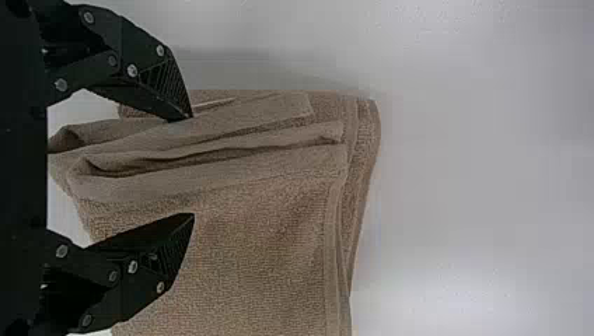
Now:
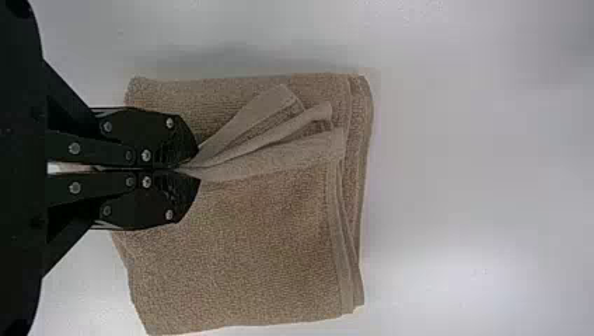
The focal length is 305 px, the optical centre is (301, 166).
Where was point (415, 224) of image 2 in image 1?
[415, 259]
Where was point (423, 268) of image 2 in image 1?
[420, 305]
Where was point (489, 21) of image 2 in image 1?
[516, 52]
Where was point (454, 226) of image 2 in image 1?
[457, 264]
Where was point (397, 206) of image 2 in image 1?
[398, 238]
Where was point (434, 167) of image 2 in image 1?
[442, 201]
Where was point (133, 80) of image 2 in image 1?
moved
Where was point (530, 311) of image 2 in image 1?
out of view
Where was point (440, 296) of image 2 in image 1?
out of view
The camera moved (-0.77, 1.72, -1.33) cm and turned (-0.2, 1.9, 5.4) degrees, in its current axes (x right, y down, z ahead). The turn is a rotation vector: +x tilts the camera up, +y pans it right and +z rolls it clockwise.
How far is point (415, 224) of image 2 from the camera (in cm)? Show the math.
In image 1: (415, 259)
Lens distortion: small
Without the rotation = (415, 259) rotated by (0.2, -1.9, -5.4) degrees = (412, 246)
Shift in y = 246 - 224 = 22 px
Pixels from centre = 246 - 166 = 80 px
Depth = (focal length × move down - pixels from centre × move ahead) / shift = (305 × 1.72 - 80 × (-1.33)) / 22 = (524.6 - (-106.4)) / 22 = 631 / 22 = 28.7 cm
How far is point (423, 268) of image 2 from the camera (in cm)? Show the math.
In image 1: (420, 305)
Lens distortion: small
Without the rotation = (420, 305) rotated by (0.2, -1.9, -5.4) degrees = (421, 291)
Shift in y = 291 - 268 = 23 px
Pixels from centre = 291 - 166 = 125 px
Depth = (focal length × move down - pixels from centre × move ahead) / shift = (305 × 1.72 - 125 × (-1.33)) / 23 = (524.6 - (-166.25)) / 23 = 690.85 / 23 = 30.0 cm
